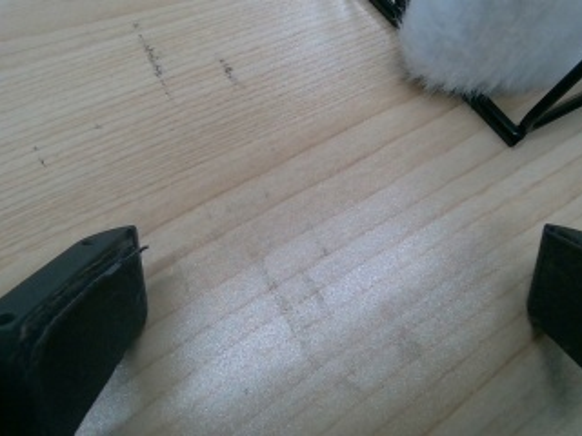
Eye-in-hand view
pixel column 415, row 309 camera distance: 9.8 cm
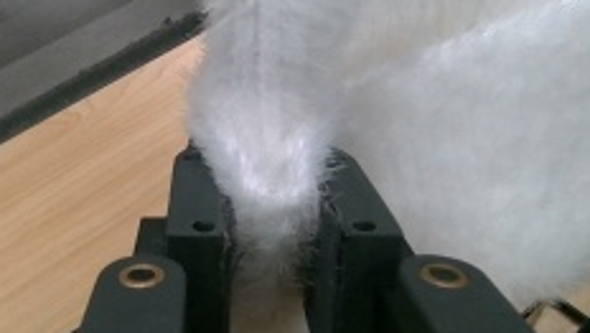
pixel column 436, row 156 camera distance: 12.4 cm
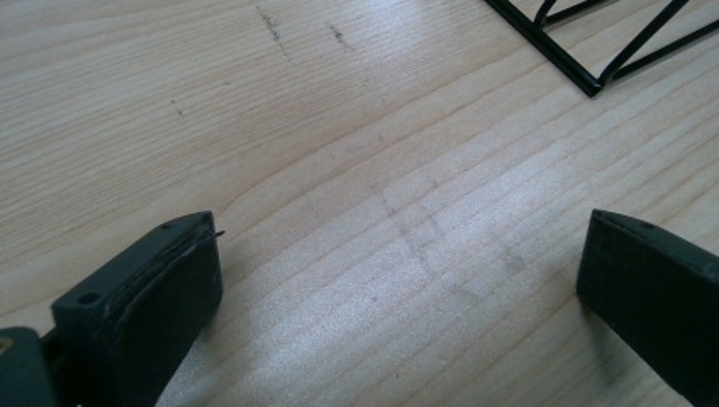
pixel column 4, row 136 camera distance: 12.3 cm
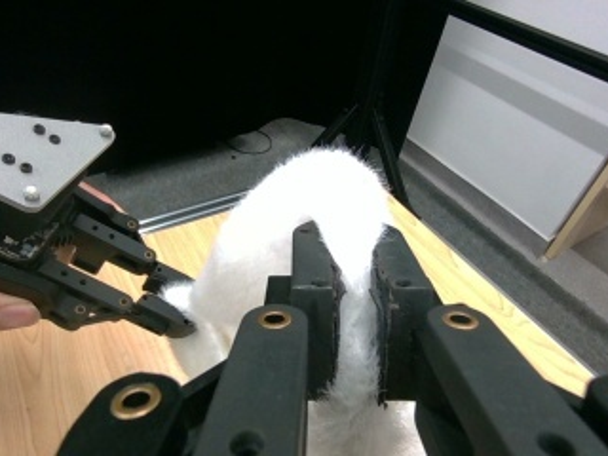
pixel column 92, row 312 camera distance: 21.6 cm
